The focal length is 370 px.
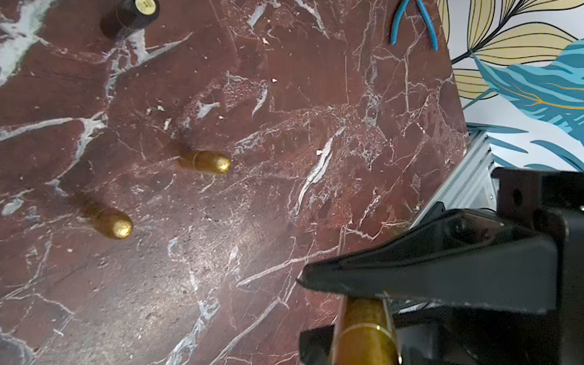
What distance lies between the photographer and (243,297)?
0.42 meters

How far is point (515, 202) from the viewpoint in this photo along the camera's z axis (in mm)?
138

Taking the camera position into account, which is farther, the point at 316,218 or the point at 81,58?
the point at 316,218

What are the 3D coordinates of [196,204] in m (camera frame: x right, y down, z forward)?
(-0.087, 0.019, 0.384)

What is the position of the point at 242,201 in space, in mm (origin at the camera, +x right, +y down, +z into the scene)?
(-48, 17, 412)

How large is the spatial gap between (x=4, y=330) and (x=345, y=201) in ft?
1.11

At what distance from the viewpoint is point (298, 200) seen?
0.46 meters

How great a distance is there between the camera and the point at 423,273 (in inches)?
4.39

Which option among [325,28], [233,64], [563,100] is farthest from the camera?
[563,100]

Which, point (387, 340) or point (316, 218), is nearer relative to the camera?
point (387, 340)

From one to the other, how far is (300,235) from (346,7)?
28.6 centimetres

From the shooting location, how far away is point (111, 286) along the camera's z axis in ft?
1.15

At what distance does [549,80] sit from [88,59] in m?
0.67

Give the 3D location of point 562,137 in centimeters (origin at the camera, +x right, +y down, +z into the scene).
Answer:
(51.0, -7.7, 60.7)

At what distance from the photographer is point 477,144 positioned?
2.331 ft

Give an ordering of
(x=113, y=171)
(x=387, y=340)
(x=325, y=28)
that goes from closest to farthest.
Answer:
(x=387, y=340) < (x=113, y=171) < (x=325, y=28)

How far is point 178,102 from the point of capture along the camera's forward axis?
1.197ft

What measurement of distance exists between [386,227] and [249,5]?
1.136 feet

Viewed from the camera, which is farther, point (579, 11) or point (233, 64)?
point (579, 11)

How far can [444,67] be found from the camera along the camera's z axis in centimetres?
62.1

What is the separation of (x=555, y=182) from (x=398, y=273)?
6.6 cm

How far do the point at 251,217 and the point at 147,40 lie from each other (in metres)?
0.19

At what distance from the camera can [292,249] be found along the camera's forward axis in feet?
1.49
